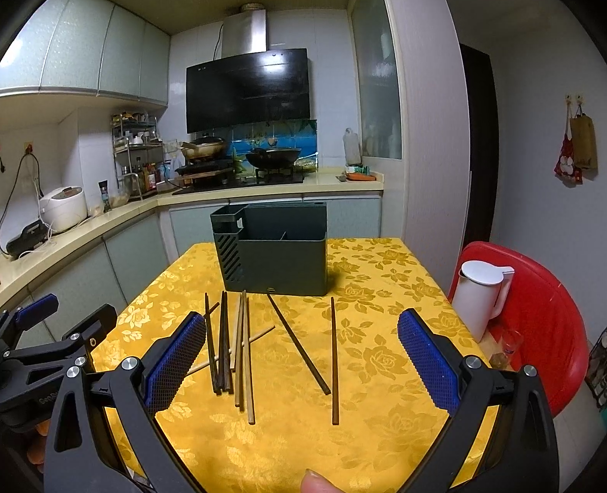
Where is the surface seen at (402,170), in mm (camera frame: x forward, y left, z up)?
(817, -377, 289)

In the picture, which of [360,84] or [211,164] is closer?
[211,164]

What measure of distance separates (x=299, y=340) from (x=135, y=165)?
5.032 ft

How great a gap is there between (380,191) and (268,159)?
23.65 inches

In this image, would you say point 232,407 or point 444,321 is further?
point 444,321

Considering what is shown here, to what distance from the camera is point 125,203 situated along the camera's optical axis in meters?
1.125

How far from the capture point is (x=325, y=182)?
113.0 centimetres

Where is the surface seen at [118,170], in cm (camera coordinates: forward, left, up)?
(113.5, 119.8, 49.2)

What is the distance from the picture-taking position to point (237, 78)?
121.5cm

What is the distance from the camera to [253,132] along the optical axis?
58.56 inches

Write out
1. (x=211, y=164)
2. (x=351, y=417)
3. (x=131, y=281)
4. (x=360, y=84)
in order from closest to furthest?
(x=351, y=417) < (x=131, y=281) < (x=211, y=164) < (x=360, y=84)

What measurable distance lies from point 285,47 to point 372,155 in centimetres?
102.2

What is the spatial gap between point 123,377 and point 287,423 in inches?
8.66

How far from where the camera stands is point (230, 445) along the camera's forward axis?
0.578 feet

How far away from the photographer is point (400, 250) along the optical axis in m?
0.610

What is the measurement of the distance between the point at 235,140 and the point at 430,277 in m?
1.522

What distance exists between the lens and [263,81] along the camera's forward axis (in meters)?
1.234

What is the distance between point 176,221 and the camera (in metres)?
1.156

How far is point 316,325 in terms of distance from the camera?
368mm

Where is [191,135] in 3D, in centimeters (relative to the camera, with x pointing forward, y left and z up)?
(147.8, 82.3, 81.9)

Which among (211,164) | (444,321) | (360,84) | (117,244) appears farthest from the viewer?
(360,84)

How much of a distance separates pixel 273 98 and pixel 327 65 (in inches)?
18.95

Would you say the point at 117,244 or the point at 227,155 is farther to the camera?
the point at 227,155
